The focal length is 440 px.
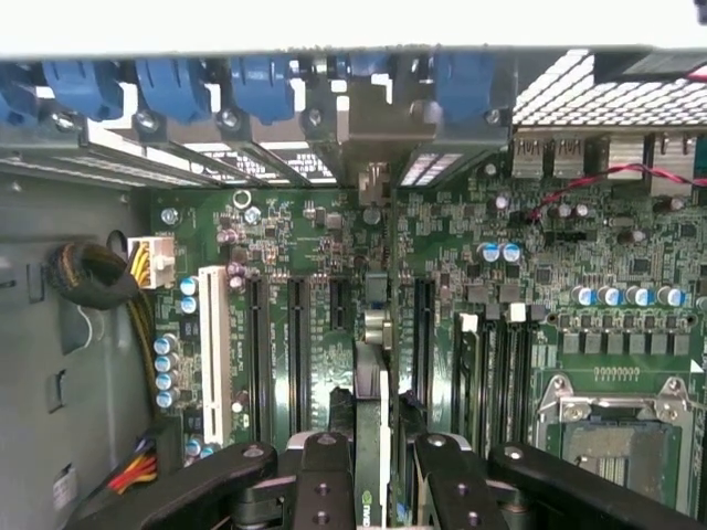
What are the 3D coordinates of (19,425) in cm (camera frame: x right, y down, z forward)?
(-11.4, 5.3, 14.6)

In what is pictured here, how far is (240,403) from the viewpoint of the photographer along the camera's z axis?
0.704ft

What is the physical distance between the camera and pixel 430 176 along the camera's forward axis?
0.539 feet

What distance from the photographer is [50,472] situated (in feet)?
0.53

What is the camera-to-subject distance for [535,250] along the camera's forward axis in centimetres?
20.8

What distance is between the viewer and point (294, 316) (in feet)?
0.71

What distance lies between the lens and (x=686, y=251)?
0.673 feet

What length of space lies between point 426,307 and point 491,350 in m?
0.04

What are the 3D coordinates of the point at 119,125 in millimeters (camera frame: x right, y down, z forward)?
(-56, -35, 104)

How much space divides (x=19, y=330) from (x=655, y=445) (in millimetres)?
279

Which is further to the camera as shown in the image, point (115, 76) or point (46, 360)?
point (46, 360)

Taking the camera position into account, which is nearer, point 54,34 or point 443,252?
point 54,34

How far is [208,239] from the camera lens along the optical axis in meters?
0.21

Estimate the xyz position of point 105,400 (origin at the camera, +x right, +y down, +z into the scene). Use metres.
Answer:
(-0.111, 0.058, 0.193)

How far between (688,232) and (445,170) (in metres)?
0.14

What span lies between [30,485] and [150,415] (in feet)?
0.25

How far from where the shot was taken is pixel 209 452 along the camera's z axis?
218mm

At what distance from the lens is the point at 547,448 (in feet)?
0.71

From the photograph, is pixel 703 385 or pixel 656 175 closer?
pixel 656 175

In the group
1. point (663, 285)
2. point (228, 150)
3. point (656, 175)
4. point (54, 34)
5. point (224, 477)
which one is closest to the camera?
point (54, 34)

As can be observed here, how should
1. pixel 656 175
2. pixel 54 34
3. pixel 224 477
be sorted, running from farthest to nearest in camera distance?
pixel 656 175 > pixel 224 477 > pixel 54 34

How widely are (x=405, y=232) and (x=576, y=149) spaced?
8.2 centimetres

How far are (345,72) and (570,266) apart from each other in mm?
160
